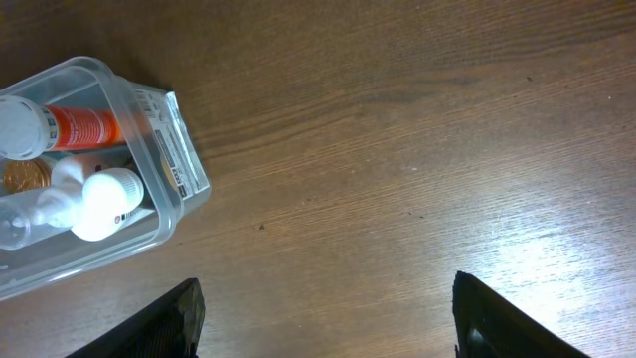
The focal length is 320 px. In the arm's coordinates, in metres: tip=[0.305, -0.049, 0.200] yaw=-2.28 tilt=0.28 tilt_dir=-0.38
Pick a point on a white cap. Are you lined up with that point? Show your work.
White cap: at (23, 118)
Where the gripper would land: (337, 179)
Offset right in the picture ≈ -0.164 m
Offset up in the picture ≈ 0.053 m
Picture right, in the arm's axes = (cos(yaw), sin(yaw)) = (cos(-2.28), sin(-2.28)) = (-0.651, -0.759)
Picture up, in the arm's axes = (-sin(yaw), cos(yaw)) = (0.759, -0.651)
Move = offset right × picture right + offset up × picture up = -0.164 × (-0.651, -0.759) + 0.053 × (0.759, -0.651) = (0.147, 0.090) m
New position = tip + move = (0.305, -0.049) + (0.147, 0.090) = (0.452, 0.041) m
Distance to move = √(0.147² + 0.090²) = 0.172 m
Lined up (within 0.02 m)? 0.172 ≥ 0.02, so no
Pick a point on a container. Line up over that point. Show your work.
Container: at (78, 85)
Where the gripper would land: (337, 179)
Offset right in the picture ≈ -0.178 m
Offset up in the picture ≈ 0.077 m
Picture right, in the arm's axes = (cos(yaw), sin(yaw)) = (cos(-2.28), sin(-2.28)) = (-0.651, -0.759)
Picture up, in the arm's axes = (-sin(yaw), cos(yaw)) = (0.759, -0.651)
Move = offset right × picture right + offset up × picture up = -0.178 × (-0.651, -0.759) + 0.077 × (0.759, -0.651) = (0.174, 0.085) m
New position = tip + move = (0.305, -0.049) + (0.174, 0.085) = (0.479, 0.036) m
Distance to move = √(0.174² + 0.085²) = 0.194 m
Already lined up (within 0.02 m)? 0.194 ≥ 0.02, so no
